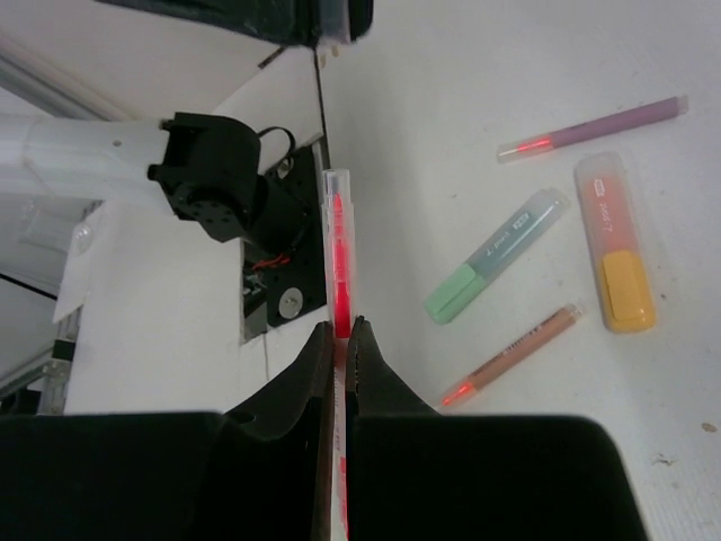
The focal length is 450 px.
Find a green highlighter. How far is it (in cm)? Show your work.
Location: (539, 213)
Edge pixels: (431, 316), (560, 193)
Apparent span = √((560 − 431)² + (316 − 193)²) = 178 px
Actual span ≈ 12.1 cm
Distance = focal length × actual span ÷ apparent span = 450 × 12.1 ÷ 178 = 30.6 cm
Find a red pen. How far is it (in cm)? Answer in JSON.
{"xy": [339, 237], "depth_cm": 13.5}
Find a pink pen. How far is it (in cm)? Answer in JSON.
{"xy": [665, 109], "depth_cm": 27.8}
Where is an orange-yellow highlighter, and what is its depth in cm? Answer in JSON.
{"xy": [622, 281], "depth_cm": 24.9}
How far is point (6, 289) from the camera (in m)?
1.046
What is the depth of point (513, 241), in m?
0.302
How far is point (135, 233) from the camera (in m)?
0.689
